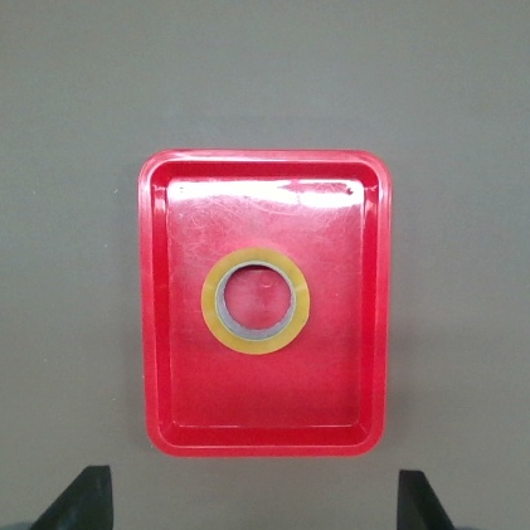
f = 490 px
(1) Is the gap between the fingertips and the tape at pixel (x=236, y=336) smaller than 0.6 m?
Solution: yes
